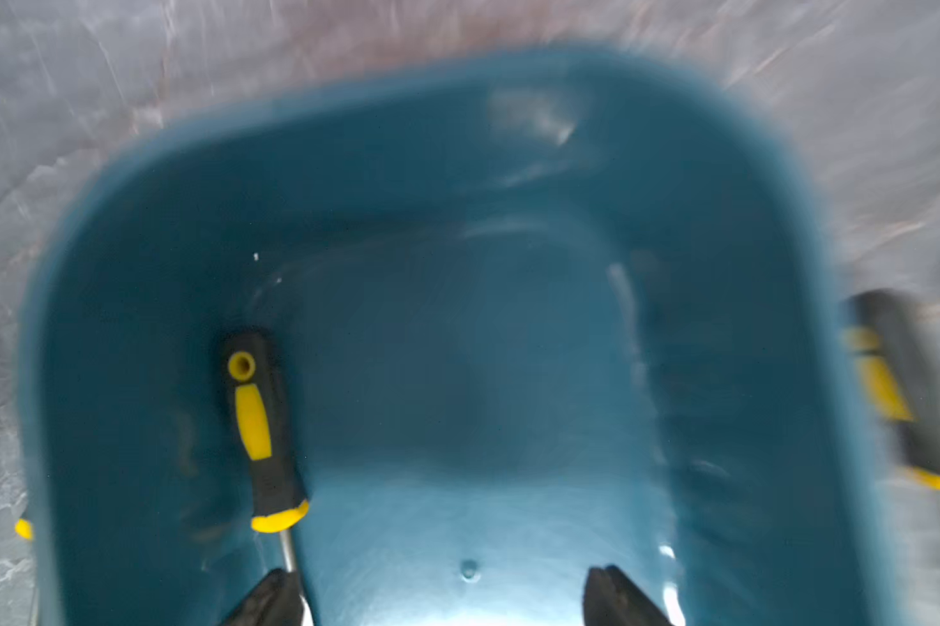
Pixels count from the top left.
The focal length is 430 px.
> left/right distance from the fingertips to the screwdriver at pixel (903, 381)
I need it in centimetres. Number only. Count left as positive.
-14.2
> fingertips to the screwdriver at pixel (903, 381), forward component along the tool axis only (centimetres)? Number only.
5.0
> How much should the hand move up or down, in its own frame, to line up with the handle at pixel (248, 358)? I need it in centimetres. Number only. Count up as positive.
2.4
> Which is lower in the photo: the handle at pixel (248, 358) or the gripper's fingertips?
The gripper's fingertips.
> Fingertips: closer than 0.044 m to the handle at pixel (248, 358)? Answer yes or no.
No.
